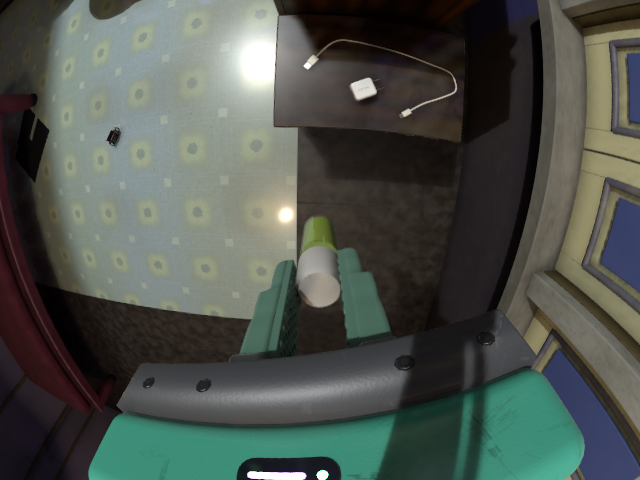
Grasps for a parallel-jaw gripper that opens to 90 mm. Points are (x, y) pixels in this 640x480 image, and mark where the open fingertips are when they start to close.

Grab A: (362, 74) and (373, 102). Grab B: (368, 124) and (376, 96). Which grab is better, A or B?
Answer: A

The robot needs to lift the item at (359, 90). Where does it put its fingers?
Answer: [[346, 95], [377, 84]]

